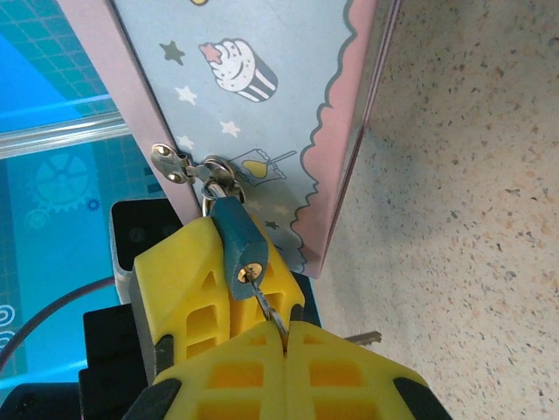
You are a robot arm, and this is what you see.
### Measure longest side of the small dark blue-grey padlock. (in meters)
0.031 metres

